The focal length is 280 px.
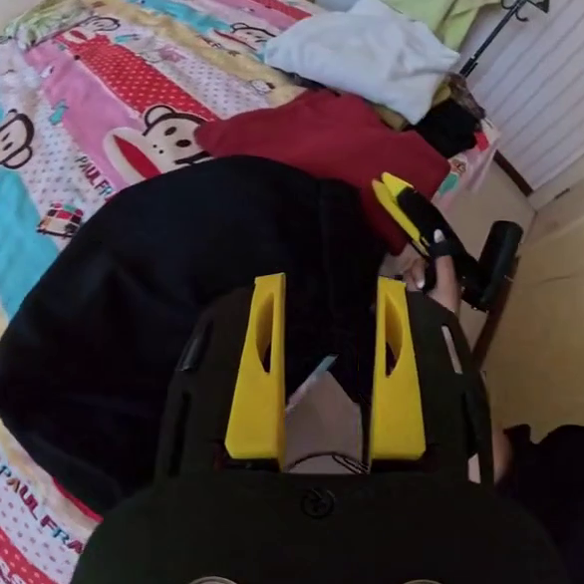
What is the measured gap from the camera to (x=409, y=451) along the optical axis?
0.191ft

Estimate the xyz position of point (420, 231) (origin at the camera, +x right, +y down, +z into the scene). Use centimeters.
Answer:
(13.8, -6.6, 28.0)

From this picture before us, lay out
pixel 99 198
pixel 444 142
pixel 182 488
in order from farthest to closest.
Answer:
pixel 444 142 → pixel 99 198 → pixel 182 488

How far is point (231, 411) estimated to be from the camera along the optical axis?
2.83 inches

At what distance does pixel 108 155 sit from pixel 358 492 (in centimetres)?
51.3

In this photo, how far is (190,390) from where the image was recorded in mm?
77

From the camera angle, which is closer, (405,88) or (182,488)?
(182,488)

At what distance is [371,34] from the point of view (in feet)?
1.349

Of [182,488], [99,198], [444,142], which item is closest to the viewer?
[182,488]

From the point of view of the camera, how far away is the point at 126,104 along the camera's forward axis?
0.404 m

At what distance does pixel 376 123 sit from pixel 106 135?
0.478 meters

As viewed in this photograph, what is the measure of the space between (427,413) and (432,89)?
62.6 cm

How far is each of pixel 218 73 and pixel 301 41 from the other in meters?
0.185

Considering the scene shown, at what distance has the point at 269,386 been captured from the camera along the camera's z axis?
7.7cm

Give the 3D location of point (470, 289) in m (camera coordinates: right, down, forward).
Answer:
(0.199, -0.002, 0.273)

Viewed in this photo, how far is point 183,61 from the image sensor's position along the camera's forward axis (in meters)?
0.474

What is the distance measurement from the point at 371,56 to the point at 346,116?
0.513 feet

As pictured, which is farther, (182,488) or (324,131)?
(324,131)

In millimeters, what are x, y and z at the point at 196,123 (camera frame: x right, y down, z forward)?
(-171, -285, 420)

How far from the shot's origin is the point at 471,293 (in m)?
0.274

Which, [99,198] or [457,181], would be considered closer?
[99,198]

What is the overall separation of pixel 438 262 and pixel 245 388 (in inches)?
10.22

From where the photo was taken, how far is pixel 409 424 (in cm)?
6.4
